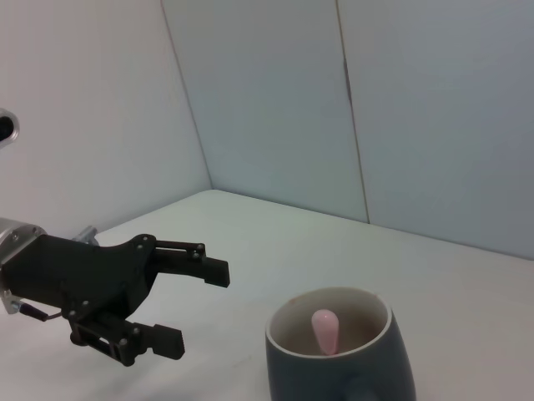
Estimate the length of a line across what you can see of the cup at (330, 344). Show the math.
Actual span ≈ 8.5 cm
Opposite edges: (266, 344), (403, 344)
Span in pixels = 403 − 266 = 137 px
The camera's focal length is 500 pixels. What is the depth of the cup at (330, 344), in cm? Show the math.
Depth = focal length × actual span ÷ span in pixels = 500 × 8.5 ÷ 137 = 31.0 cm
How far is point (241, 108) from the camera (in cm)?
78.9
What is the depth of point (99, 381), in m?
0.46
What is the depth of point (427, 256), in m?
0.56
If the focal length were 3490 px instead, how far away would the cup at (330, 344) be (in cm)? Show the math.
Depth = focal length × actual span ÷ span in pixels = 3490 × 8.5 ÷ 137 = 216.5 cm
